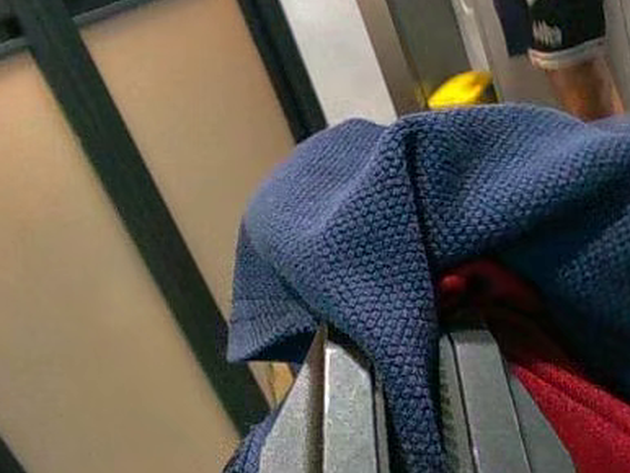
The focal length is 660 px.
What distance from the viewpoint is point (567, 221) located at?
3.79 inches

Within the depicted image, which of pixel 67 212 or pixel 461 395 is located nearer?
pixel 461 395

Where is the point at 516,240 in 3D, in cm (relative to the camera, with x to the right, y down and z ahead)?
(2.9, 0.1, 9.6)

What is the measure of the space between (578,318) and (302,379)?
4.6 centimetres

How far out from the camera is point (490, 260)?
0.319 ft

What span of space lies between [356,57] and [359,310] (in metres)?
1.051

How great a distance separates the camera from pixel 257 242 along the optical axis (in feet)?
0.373

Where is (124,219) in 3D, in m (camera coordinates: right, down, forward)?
(-0.228, -0.021, 0.793)

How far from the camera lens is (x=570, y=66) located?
3.768ft

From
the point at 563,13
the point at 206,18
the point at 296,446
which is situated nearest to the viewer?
the point at 296,446

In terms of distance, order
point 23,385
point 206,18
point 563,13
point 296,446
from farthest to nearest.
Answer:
point 563,13 → point 206,18 → point 23,385 → point 296,446

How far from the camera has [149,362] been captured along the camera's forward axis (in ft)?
2.646

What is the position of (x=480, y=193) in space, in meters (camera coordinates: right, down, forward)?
(0.024, -0.006, 0.096)

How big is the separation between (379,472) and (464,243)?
0.115ft

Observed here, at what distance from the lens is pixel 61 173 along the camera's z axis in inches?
28.88

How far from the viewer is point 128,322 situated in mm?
789

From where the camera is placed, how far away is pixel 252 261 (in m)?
0.121

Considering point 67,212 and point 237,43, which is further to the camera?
point 237,43

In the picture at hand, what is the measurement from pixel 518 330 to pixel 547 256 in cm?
1.2

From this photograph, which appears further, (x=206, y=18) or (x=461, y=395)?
(x=206, y=18)

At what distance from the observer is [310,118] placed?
1007mm

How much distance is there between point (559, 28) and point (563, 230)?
1151mm

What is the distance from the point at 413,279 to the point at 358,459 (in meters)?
0.025
